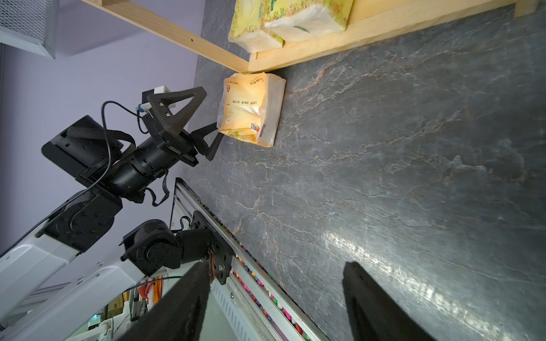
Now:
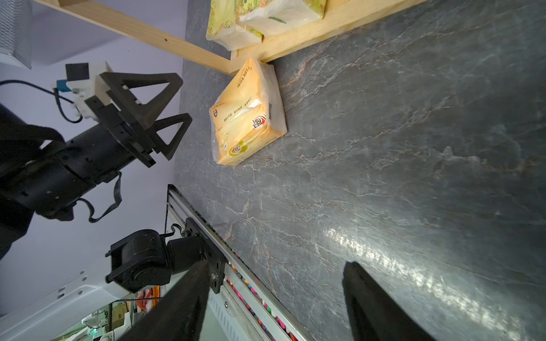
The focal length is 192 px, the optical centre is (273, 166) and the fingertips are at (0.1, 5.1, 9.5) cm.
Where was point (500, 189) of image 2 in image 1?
[503, 196]
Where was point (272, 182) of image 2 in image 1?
[285, 180]
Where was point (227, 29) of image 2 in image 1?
[250, 33]
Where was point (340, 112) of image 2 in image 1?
[356, 118]
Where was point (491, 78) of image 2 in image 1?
[500, 96]
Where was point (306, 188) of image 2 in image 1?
[319, 187]
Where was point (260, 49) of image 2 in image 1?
[280, 53]
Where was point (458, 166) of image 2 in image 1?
[466, 174]
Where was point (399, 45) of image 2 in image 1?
[416, 59]
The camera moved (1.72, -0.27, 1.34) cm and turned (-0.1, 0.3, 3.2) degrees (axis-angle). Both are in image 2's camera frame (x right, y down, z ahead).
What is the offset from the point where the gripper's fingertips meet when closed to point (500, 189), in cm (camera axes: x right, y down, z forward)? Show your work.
Match in image 1: (503, 196)
Lens distortion: small
Without the rotation = (503, 196) rotated by (0.1, -0.3, -3.2) degrees = (502, 183)
Disparity in y = 183 − 189 = -6 px, too small to triangulate
Estimated depth ≈ 11.1 cm
Right of the camera ≈ 13.2 cm
Down from the camera ≈ 1.2 cm
From the fingertips = (right, down, depth) − fingertips = (13.2, 1.2, 11.1) − (0.1, 5.1, 9.5) = (13.1, -3.9, 1.6) cm
Would the fingertips close on that exact spot? no
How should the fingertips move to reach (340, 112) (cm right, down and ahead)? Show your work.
Match in image 1: (356, 118)
Lens distortion: small
Without the rotation = (356, 118) rotated by (0.1, -0.3, -3.2) degrees = (352, 113)
Disparity in x = 352 − 340 = 12 px
Pixels from centre = 352 − 273 = 79 px
Depth = (focal length × move right − pixels from centre × move ahead) ÷ disparity = (192 × 1.72 − 79 × 1.34) ÷ 12 = (330.24 − 105.86) ÷ 12 = 224.38 ÷ 12 = 18.7 cm
Right of the camera ≈ 6.6 cm
Down from the camera ≈ -4.9 cm
From the fingertips = (right, down, depth) − fingertips = (6.6, -4.9, 18.7) − (0.1, 5.1, 9.5) = (6.5, -10.0, 9.2) cm
Would the fingertips close on that exact spot? no
